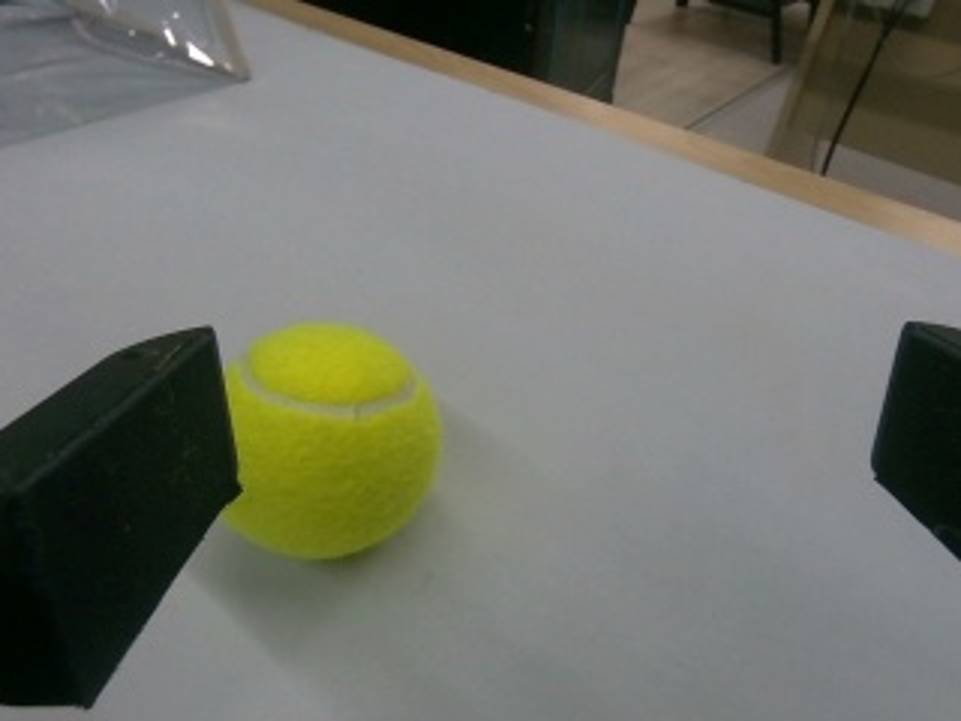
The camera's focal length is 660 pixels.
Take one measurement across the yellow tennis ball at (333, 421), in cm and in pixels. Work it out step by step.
Actual size ≈ 6.2 cm
Edges: (333, 322), (333, 557)
Apparent size = 557 - 322 = 235 px
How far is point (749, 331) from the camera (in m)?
0.296
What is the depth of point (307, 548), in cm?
16.5
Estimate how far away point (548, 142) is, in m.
0.444
